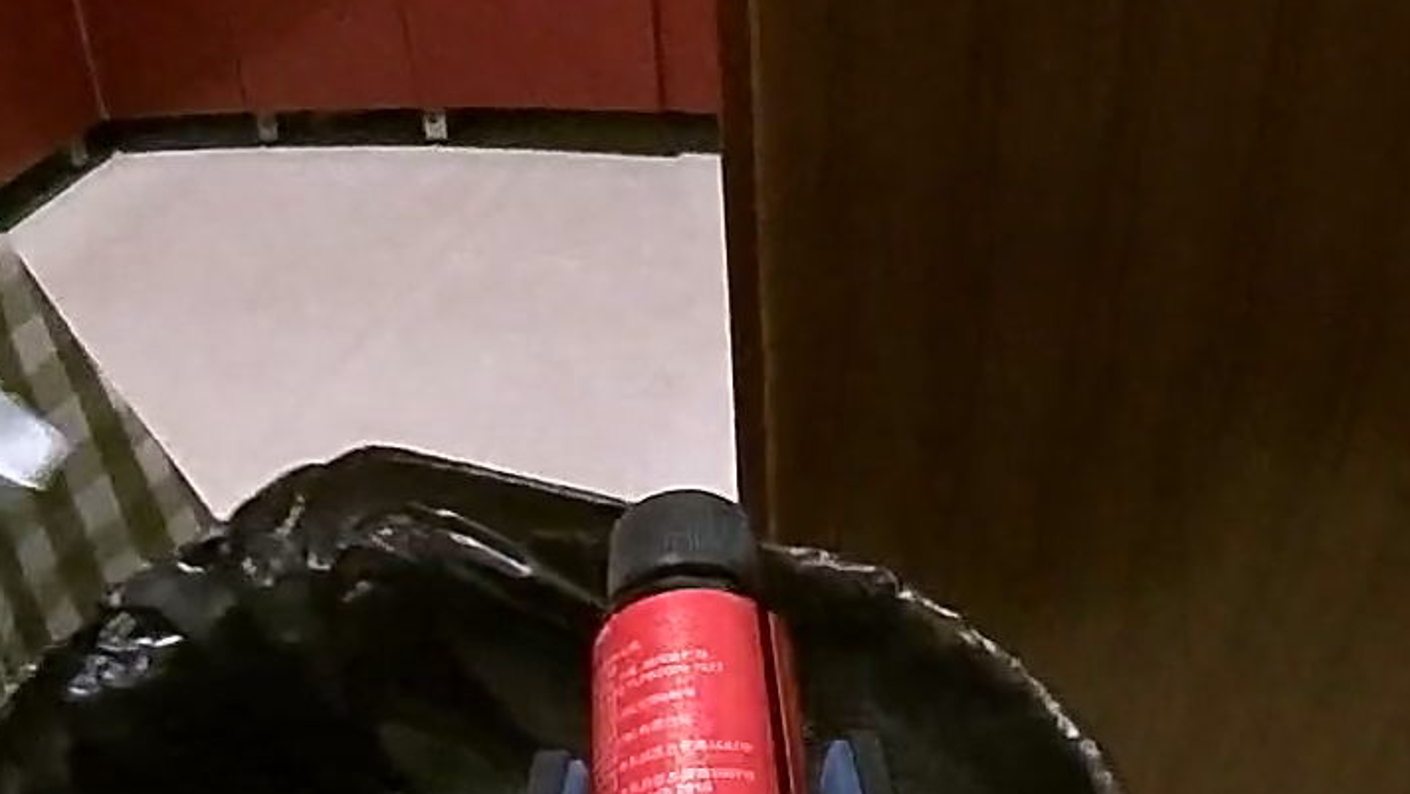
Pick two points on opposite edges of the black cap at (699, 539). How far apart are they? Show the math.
Real size ≈ 1.7 cm
Endpoints: (610, 549), (754, 534)
Size in the image = √((754 − 610)² + (549 − 534)²) = 145 px
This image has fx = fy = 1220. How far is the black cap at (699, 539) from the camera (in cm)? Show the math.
Depth = focal length × real size ÷ size in the image = 1220 × 1.7 ÷ 145 = 14.3 cm
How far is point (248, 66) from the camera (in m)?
1.771
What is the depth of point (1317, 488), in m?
0.524
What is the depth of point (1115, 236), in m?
0.478
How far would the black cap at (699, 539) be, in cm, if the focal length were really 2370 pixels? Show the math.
Depth = focal length × real size ÷ size in the image = 2370 × 1.7 ÷ 145 = 27.8 cm
